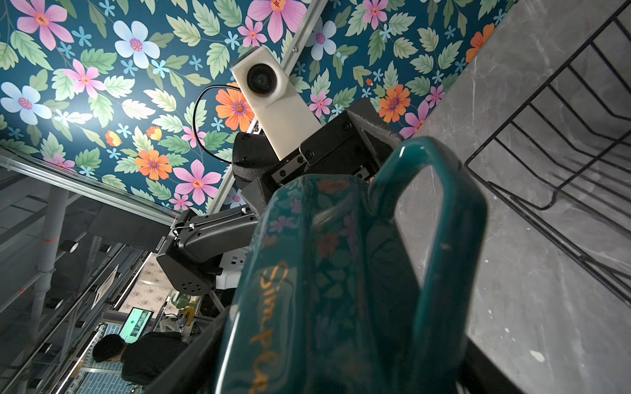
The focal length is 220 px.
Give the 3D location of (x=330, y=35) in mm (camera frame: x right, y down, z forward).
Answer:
(-1, -366, 558)

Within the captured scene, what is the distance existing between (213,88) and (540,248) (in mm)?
727

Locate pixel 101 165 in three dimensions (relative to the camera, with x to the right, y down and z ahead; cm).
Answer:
(-63.4, -6.2, 61.0)

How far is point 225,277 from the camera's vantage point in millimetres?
404

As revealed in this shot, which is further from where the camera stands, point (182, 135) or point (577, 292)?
point (182, 135)

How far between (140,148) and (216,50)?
333mm

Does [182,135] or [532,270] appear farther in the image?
[182,135]

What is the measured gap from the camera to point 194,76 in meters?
0.55

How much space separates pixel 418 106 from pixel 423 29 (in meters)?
0.19

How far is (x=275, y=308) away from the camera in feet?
0.20

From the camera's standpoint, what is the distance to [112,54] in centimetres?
50.8

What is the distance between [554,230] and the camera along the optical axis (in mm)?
299

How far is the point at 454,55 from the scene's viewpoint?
629 millimetres

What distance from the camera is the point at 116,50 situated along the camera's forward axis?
506 millimetres

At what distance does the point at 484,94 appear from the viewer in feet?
1.62

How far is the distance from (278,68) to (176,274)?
0.35 meters
